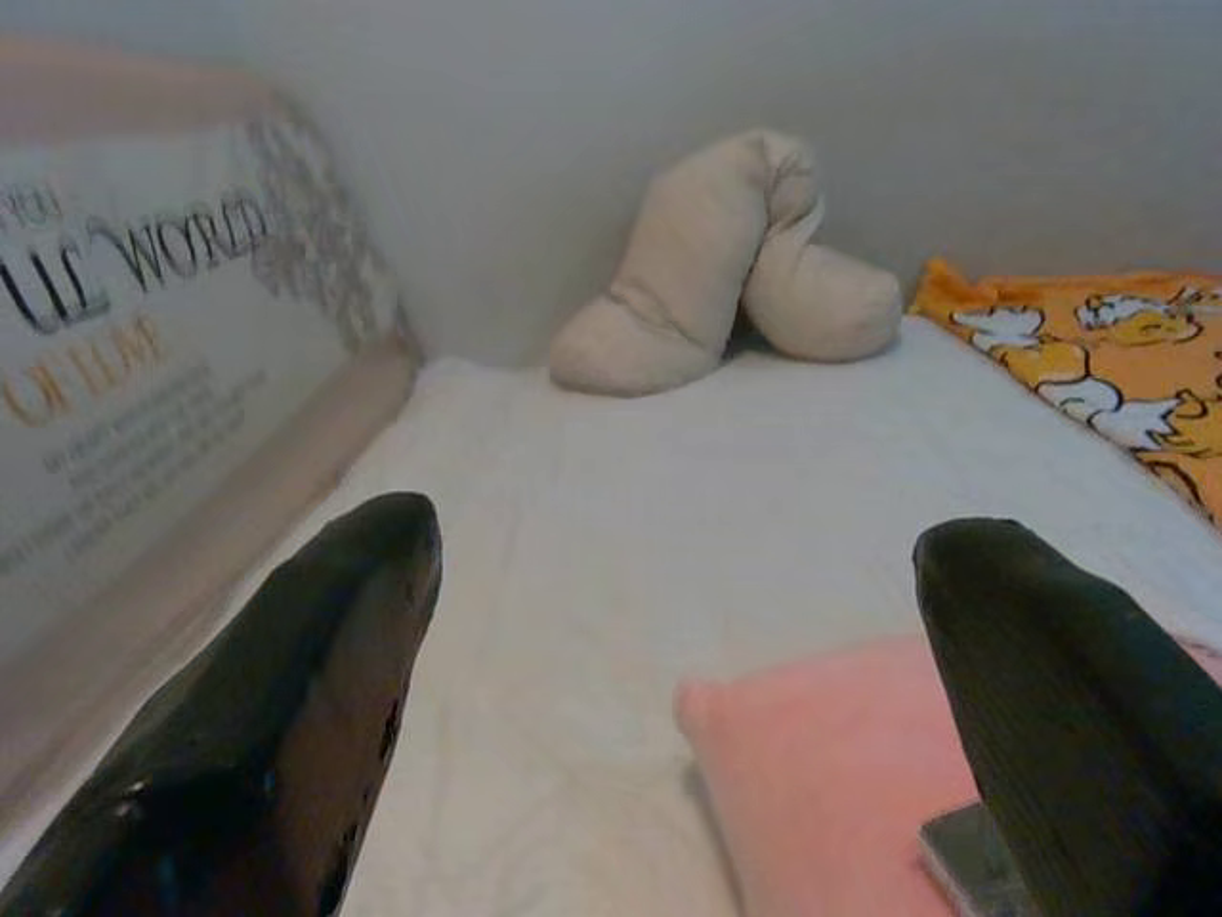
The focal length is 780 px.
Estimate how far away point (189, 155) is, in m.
0.841
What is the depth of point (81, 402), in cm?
63.3
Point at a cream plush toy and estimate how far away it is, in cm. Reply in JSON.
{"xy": [728, 224], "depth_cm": 99.8}
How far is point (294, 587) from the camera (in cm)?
7.4
